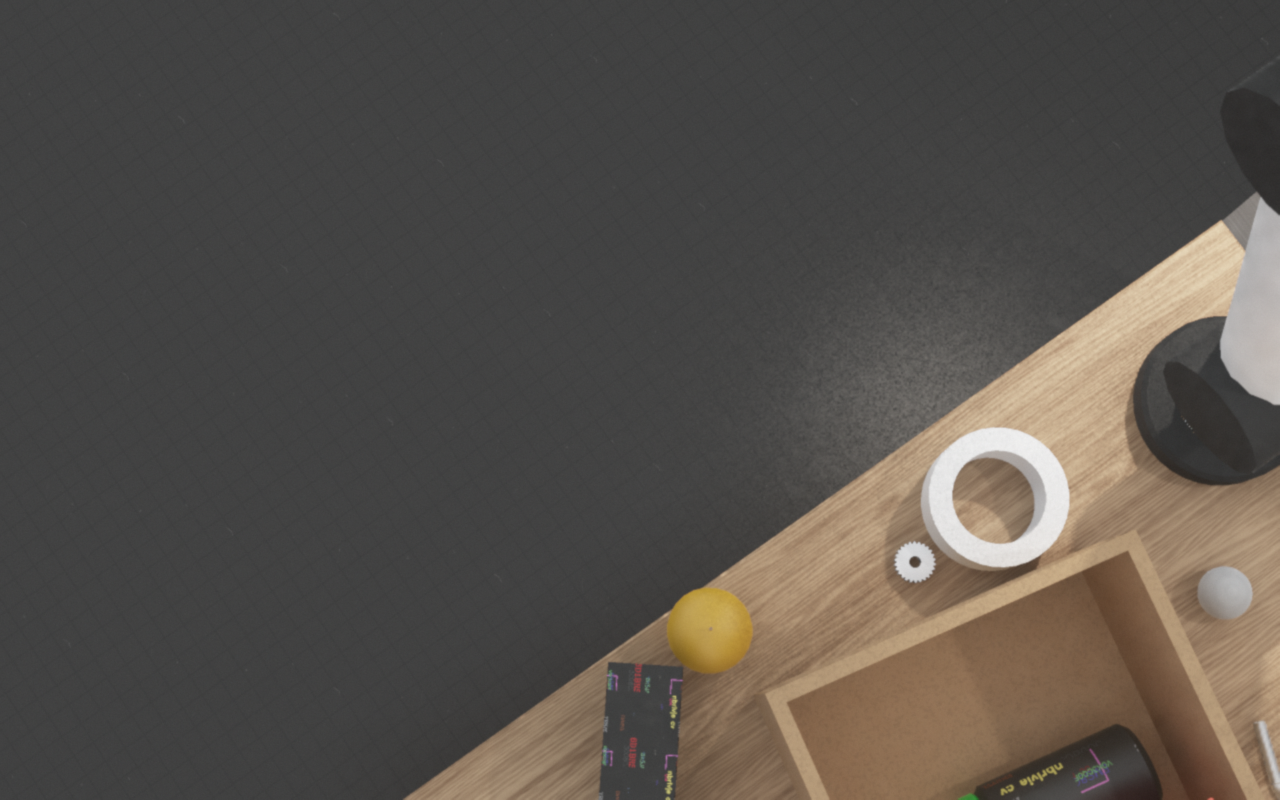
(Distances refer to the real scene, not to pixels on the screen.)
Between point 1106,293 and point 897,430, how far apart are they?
0.998 feet

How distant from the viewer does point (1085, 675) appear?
5.199 feet

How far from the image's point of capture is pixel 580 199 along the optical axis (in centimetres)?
236.2

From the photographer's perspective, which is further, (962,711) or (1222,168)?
(1222,168)

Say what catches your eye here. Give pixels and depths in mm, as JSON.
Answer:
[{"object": "ball", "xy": [1224, 593], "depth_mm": 1556}, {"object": "gear", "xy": [922, 558], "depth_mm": 1592}]

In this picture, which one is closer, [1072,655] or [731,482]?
[1072,655]

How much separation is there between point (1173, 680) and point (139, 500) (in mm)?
1309

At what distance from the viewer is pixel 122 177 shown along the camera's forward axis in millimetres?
2370

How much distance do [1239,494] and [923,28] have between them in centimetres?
96.0

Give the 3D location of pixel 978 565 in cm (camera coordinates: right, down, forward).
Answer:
(27.3, 13.4, 156.9)

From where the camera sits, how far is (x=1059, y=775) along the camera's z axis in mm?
1508

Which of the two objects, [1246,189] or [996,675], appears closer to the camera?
[996,675]

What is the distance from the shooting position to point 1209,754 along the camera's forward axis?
145.3cm

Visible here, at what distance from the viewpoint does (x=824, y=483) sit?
2.306 meters

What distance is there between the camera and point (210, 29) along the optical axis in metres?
2.398

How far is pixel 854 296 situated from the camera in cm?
234.1

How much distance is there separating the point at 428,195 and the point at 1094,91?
0.824 meters

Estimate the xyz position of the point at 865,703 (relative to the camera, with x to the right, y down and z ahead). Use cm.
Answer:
(18.4, 24.7, 158.2)
